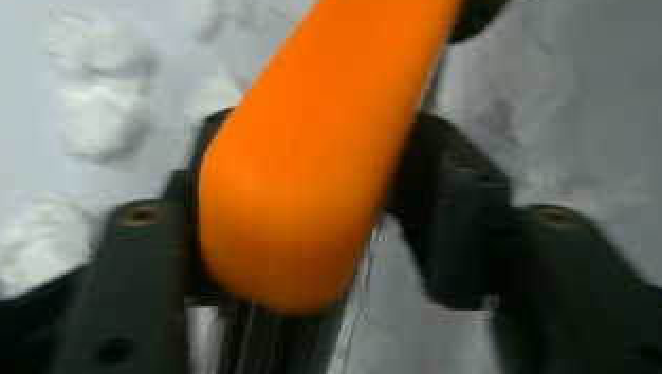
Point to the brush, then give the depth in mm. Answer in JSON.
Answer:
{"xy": [333, 127], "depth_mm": 71}

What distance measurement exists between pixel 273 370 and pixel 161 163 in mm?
157

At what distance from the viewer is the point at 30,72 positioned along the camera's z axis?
0.236m

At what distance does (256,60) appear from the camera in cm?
22.6

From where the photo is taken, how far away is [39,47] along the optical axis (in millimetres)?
242

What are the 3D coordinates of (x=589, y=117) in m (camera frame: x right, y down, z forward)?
(0.107, -0.029, 0.201)

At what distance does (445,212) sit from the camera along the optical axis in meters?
0.078

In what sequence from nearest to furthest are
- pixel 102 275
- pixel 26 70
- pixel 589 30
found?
pixel 102 275 < pixel 589 30 < pixel 26 70

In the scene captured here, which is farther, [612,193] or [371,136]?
[612,193]

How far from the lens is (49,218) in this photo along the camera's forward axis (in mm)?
204

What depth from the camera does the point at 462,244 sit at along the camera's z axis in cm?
7.7

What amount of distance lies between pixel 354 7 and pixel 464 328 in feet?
0.432

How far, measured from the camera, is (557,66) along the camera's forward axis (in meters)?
0.210

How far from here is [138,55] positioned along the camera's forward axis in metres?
0.232

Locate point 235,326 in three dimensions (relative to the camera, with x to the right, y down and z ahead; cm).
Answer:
(-1.6, 2.3, 7.5)

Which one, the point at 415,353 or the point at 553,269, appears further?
the point at 415,353

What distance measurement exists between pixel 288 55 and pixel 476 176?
37mm
